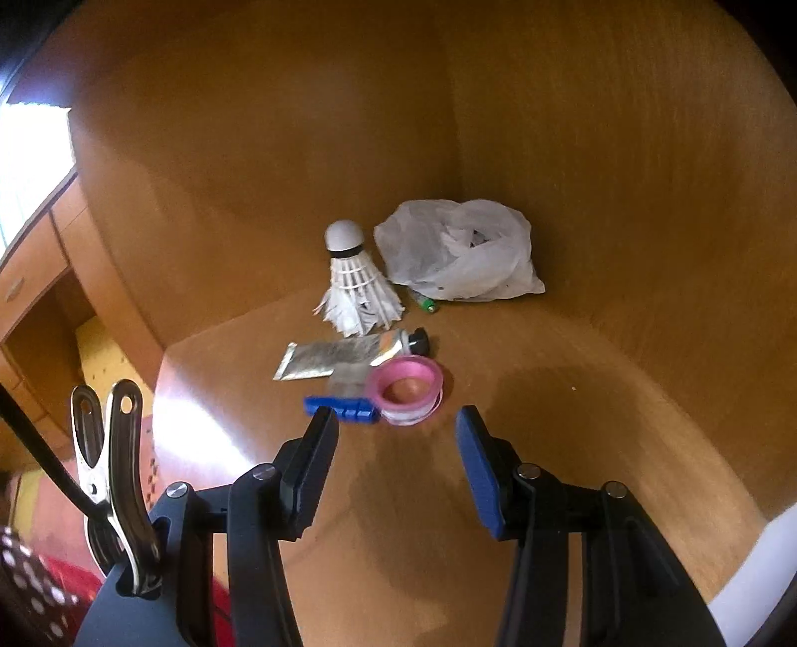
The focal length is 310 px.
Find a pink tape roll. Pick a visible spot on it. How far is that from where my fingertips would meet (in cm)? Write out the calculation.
Where the fingertips would meet: pixel (402, 419), depth ≈ 12.9 cm
Pink tape roll: pixel (411, 367), depth ≈ 18.7 cm
Ahead = object depth - fingertip depth = 18.7 - 12.9 = 5.8 cm
Right of the fingertips ≈ 0.6 cm
Down from the fingertips ≈ -1.7 cm
Distance = √(ahead² + right² + down²) = √(5.8² + 0.6² + (-1.7)²) = 6.1 cm
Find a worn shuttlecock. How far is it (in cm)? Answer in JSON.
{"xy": [358, 302], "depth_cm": 22.3}
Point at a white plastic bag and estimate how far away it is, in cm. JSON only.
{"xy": [461, 237], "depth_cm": 19.1}
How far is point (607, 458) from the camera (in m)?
0.124
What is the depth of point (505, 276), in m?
0.190
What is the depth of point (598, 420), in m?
0.143
